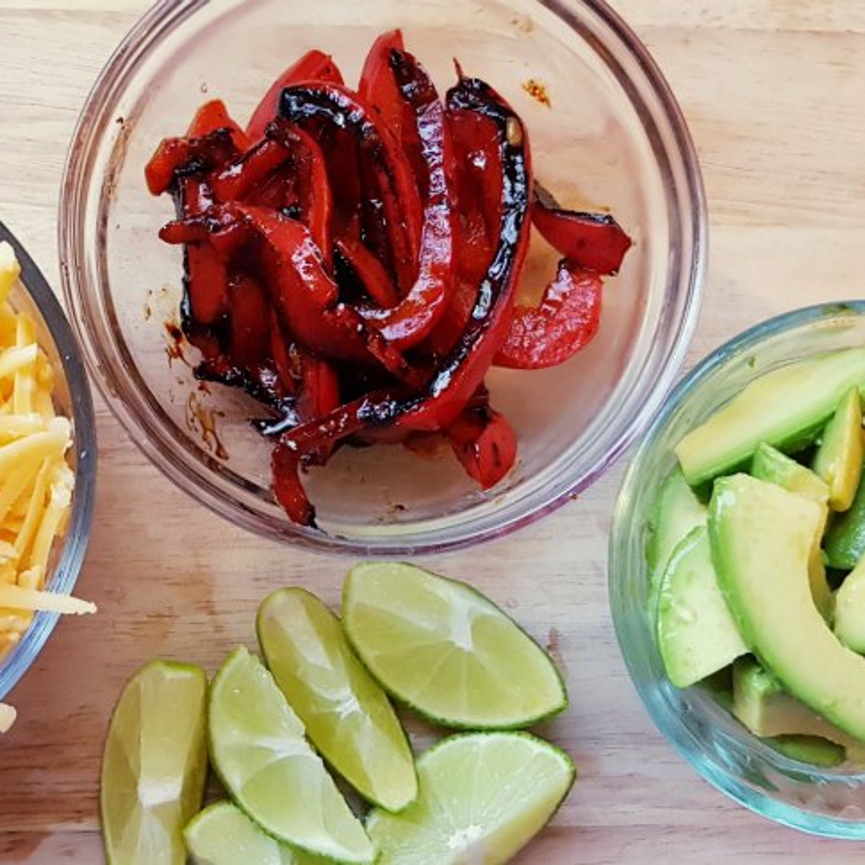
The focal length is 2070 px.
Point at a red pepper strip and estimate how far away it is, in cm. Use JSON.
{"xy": [473, 336], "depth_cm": 44.5}
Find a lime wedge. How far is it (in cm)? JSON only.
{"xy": [336, 698], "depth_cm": 49.4}
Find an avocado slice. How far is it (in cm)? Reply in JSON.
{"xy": [787, 603], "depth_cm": 43.2}
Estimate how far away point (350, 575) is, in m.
0.495
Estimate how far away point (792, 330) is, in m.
0.479
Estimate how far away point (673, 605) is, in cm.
45.8
